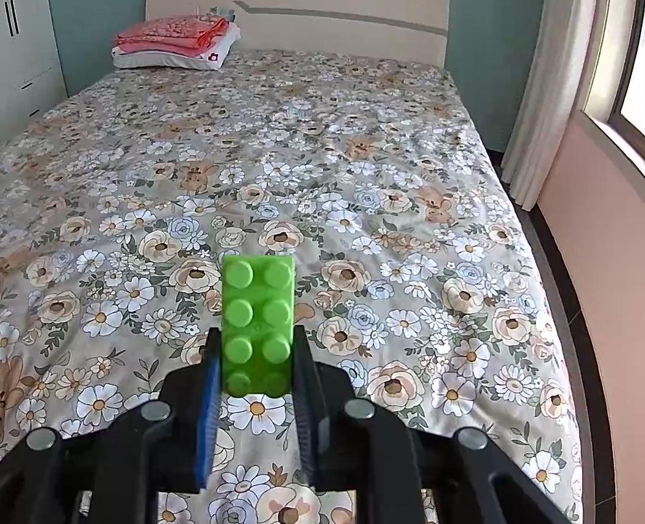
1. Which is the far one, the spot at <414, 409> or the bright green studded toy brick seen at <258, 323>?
the spot at <414, 409>
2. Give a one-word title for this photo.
Bedroom
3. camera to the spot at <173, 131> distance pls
approx. 110.6cm
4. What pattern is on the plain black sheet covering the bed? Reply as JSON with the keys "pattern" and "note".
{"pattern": "floral", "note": "The sheet is not plain black; it is greyish with white, cream and blue flowers."}
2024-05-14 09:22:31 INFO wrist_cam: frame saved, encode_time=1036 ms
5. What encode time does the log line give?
1036 ms
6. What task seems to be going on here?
A gripper seems to be holding or moving a toy brick above a bed.
